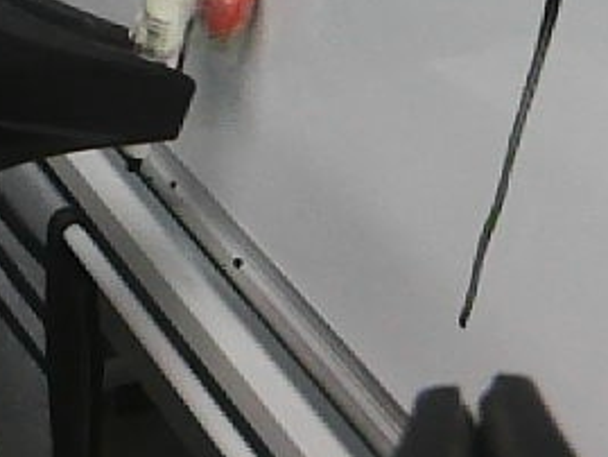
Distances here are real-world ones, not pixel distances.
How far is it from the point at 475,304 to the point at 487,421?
7.22 inches

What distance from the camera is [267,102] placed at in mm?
341

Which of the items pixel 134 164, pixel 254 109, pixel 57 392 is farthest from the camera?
pixel 57 392

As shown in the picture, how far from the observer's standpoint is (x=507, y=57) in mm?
243

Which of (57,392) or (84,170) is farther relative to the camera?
(57,392)

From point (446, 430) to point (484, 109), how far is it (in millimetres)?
165

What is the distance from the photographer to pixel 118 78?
0.314 m

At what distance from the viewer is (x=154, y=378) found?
502 mm

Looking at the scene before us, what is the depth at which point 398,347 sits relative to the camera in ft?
1.037

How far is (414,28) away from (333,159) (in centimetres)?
6.1

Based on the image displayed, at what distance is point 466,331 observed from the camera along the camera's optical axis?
0.948ft

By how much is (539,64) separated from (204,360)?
224 millimetres

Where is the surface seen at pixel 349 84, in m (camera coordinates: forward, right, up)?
(0.301, 0.012, 0.039)

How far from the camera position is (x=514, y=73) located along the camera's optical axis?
24.3 cm

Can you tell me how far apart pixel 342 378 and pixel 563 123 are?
0.445ft

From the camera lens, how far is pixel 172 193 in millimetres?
408

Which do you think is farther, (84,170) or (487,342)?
(84,170)

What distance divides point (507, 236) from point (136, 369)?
0.294 meters

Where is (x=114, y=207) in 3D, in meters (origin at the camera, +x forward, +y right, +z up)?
(0.462, -0.075, 0.009)

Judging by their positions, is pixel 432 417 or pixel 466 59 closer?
pixel 432 417

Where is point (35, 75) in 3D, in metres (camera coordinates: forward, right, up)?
(0.292, -0.067, 0.039)

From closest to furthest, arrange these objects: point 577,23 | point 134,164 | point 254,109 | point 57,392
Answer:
point 577,23, point 254,109, point 134,164, point 57,392

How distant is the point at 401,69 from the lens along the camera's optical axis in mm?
278
